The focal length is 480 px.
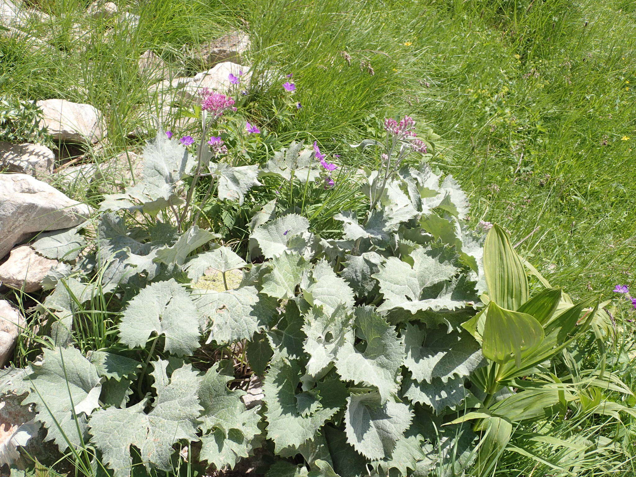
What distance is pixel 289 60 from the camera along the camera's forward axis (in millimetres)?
3311

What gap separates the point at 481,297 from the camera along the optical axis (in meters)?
1.89

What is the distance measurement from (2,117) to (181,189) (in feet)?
2.84

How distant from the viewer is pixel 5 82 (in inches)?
97.3

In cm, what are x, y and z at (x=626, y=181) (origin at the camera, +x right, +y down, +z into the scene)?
(237, -44, 366)

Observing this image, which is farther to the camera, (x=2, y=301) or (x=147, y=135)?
(x=147, y=135)

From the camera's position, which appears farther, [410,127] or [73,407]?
[410,127]

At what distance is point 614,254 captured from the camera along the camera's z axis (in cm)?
300

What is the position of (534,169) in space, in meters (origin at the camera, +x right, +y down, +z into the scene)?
(1.65, -0.53, 3.64)

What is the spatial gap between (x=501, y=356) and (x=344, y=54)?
2237 mm

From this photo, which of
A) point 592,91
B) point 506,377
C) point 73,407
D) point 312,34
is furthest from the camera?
point 592,91

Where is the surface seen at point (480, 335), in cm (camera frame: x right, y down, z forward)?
(61, 37, 179)

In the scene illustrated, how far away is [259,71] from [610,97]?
3.32m

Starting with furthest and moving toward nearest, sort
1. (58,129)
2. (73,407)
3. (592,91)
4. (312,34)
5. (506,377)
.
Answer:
(592,91), (312,34), (58,129), (506,377), (73,407)

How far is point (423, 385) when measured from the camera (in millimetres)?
1744

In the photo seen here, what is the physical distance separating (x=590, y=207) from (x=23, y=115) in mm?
3602

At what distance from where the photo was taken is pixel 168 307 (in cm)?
163

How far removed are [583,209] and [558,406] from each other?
205cm

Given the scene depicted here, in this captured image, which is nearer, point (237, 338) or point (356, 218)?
point (237, 338)

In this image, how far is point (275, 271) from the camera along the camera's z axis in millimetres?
1771

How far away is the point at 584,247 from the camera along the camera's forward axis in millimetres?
3090

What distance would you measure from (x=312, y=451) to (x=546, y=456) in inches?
36.2

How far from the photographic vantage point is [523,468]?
69.9 inches
